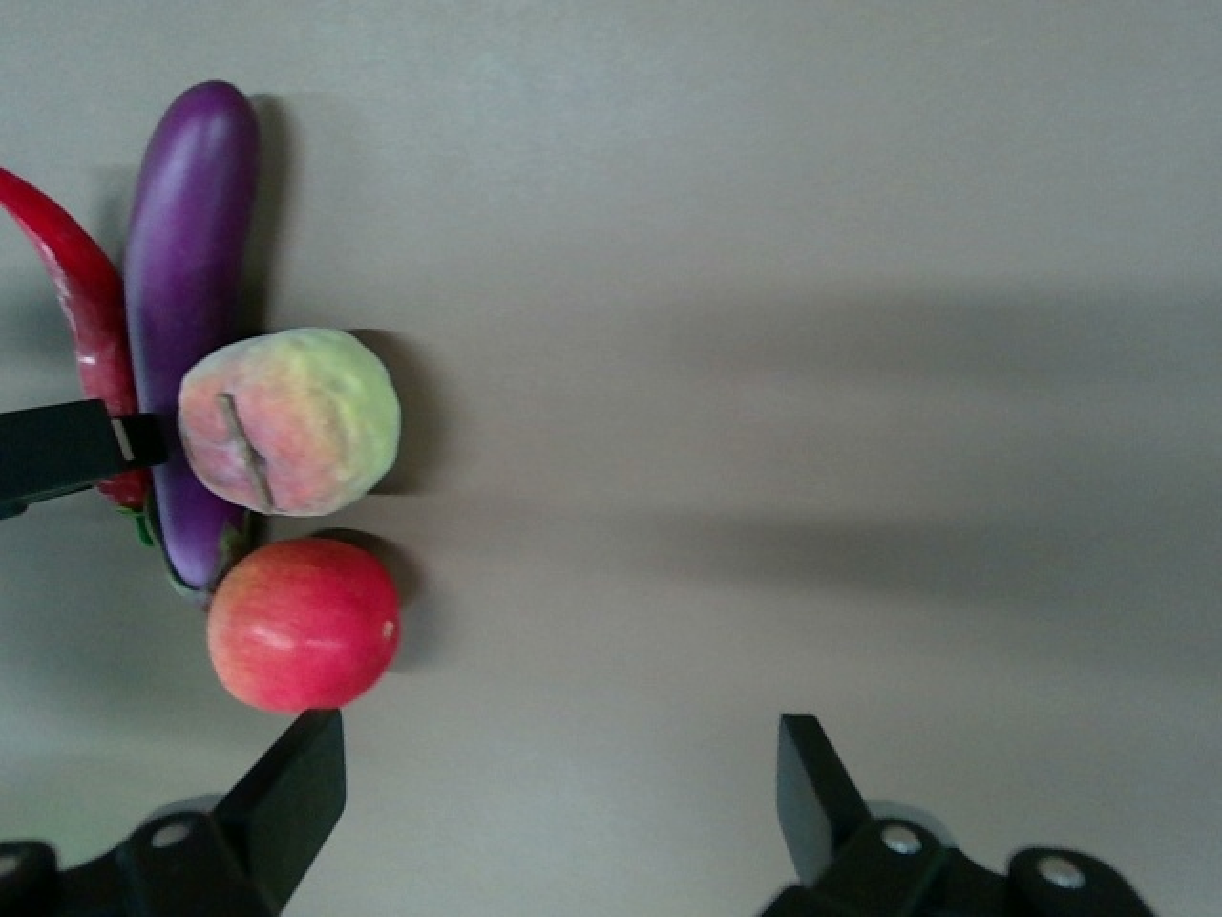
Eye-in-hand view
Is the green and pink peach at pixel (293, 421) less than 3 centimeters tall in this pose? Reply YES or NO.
NO
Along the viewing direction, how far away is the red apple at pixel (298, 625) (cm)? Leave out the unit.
29.9
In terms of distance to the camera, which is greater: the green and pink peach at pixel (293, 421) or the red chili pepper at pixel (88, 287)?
red chili pepper
